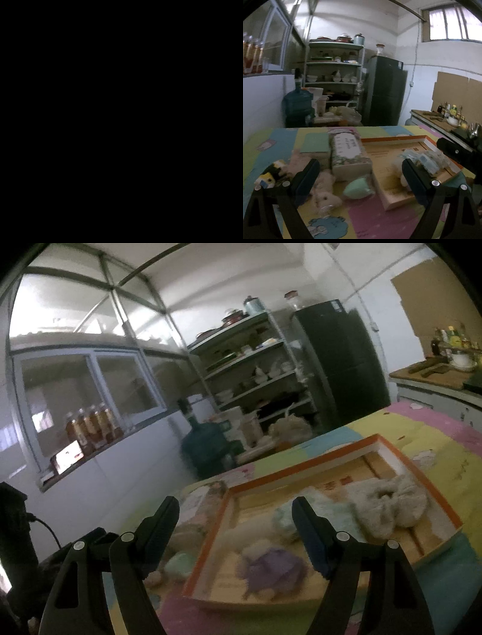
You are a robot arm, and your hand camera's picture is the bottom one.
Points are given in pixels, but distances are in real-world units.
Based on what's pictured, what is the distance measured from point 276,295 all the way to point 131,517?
2.566 meters

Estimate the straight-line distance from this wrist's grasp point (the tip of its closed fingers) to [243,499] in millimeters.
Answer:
222

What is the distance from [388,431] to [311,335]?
5.112ft

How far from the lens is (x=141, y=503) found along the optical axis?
2.167 feet

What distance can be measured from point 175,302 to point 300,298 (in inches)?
64.91

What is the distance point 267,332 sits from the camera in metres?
1.839

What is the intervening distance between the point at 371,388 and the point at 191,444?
1.809m

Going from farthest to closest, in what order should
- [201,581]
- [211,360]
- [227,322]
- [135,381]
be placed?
[211,360], [227,322], [135,381], [201,581]

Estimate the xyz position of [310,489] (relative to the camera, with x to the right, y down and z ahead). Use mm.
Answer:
(103, 56, 241)

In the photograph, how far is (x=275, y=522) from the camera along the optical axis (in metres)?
0.217

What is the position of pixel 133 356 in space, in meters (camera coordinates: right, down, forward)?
(-0.767, -0.678, 1.088)

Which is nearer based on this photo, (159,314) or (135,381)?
(135,381)

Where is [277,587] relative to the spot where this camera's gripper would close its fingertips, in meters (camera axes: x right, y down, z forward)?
(0.038, 0.097, 0.010)

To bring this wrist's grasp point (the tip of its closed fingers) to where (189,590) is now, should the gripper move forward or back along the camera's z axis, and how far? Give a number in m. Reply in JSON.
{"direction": "forward", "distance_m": 0.034}

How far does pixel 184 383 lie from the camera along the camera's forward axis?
176.3cm

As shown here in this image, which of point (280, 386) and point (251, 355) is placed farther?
point (280, 386)

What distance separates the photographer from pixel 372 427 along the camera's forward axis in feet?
1.090

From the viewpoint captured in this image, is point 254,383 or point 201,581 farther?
point 254,383

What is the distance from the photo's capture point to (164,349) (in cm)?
148.7

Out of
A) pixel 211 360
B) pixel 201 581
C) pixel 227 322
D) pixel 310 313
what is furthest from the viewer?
pixel 211 360

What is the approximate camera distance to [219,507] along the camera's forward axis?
298 millimetres

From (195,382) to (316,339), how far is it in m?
1.401

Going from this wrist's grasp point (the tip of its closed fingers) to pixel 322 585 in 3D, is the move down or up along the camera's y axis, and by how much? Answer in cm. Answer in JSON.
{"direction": "down", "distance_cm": 9.5}

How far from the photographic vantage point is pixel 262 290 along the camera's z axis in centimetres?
167.1

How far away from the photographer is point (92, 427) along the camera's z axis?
0.545 meters

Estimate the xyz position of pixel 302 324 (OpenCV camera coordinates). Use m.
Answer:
(0.608, -1.149, 1.373)

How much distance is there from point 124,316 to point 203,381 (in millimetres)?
1086
